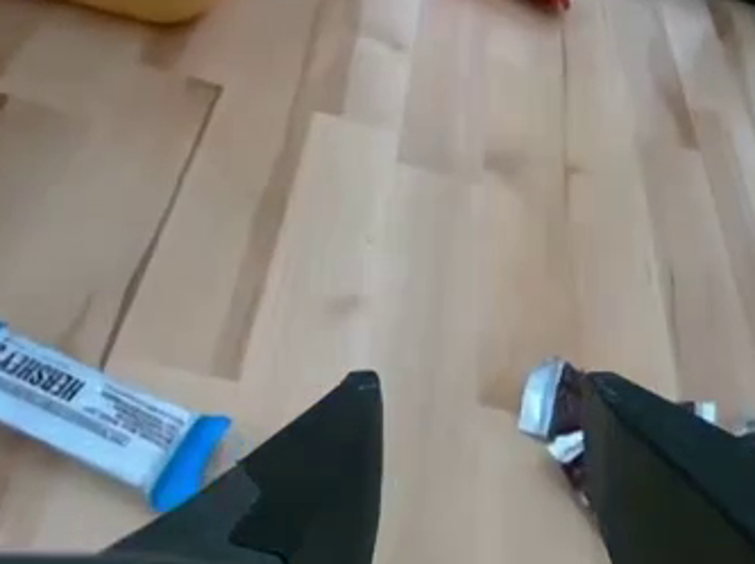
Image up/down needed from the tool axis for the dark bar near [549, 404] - Down
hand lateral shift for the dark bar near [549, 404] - Right 0.04 metres
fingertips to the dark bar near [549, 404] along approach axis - 0.15 metres
